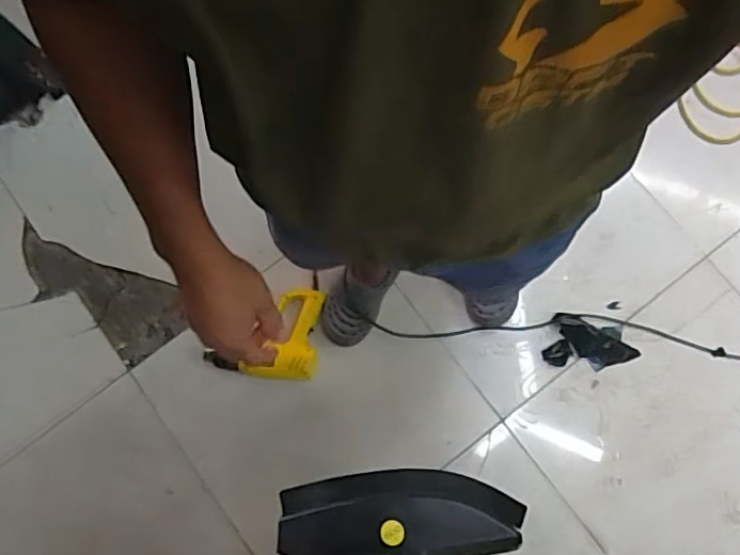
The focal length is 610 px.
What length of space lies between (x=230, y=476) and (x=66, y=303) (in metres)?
0.562

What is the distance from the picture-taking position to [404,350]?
1.426 m

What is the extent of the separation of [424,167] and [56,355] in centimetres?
129.7

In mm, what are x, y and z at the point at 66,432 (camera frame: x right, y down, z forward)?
(-654, 336, 1351)

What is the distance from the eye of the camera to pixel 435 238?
1.634ft

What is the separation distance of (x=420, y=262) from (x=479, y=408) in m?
0.823

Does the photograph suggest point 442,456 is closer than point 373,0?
No

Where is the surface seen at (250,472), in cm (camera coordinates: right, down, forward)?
(-26.1, 42.8, 135.0)

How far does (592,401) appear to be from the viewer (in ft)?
4.408

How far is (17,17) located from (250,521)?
3.993ft

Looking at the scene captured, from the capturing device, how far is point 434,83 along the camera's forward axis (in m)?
0.308

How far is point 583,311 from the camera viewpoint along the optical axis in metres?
1.353

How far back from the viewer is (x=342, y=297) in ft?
4.454

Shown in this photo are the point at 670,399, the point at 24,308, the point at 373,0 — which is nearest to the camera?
the point at 373,0

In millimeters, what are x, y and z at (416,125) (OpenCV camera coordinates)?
(27, -86, 341)

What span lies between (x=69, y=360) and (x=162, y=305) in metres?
0.231

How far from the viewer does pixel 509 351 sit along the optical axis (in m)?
1.390

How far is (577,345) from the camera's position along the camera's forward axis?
133.9 centimetres

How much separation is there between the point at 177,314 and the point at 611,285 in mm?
1000

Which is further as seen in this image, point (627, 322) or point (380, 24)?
point (627, 322)

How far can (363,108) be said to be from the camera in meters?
0.334

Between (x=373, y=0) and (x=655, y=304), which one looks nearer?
(x=373, y=0)

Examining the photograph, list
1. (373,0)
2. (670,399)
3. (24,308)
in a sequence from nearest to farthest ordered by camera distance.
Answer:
1. (373,0)
2. (670,399)
3. (24,308)
